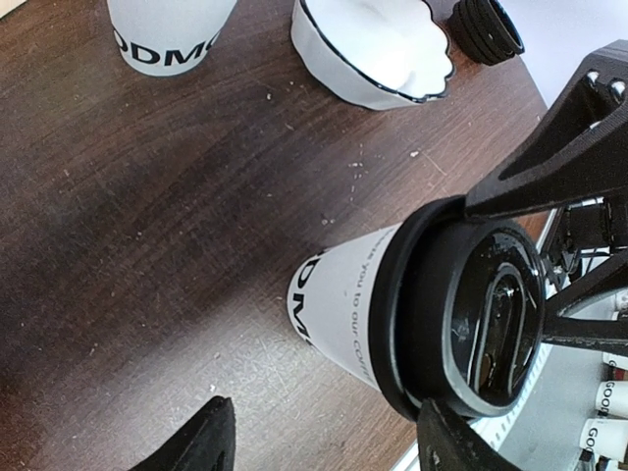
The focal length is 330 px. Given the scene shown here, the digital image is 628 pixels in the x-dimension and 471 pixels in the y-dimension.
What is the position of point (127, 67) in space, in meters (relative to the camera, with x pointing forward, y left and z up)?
(0.156, 0.119, 0.108)

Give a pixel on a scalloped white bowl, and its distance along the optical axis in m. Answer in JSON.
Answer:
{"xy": [377, 49], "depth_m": 0.239}

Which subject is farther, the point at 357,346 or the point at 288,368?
the point at 288,368

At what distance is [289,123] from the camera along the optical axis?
205 millimetres

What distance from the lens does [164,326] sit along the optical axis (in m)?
0.16

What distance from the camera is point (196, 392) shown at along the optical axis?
16.2 centimetres

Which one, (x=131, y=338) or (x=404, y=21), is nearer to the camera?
(x=131, y=338)

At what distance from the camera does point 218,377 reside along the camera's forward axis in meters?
0.17

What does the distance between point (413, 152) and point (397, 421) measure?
21.3cm

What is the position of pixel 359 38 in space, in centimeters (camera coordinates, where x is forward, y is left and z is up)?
(23.1, -3.0, 16.7)

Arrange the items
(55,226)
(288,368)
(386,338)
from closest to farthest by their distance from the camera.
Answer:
(386,338), (55,226), (288,368)

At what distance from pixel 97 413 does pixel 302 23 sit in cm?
26.0

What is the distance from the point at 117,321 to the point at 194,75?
0.15m

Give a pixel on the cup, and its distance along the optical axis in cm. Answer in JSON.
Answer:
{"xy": [342, 304], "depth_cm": 11.6}

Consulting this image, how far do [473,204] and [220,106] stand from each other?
6.19 inches

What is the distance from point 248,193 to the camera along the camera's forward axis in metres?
0.19

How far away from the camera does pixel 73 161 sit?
14.0 cm

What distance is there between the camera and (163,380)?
0.15m

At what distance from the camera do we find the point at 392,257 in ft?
0.32
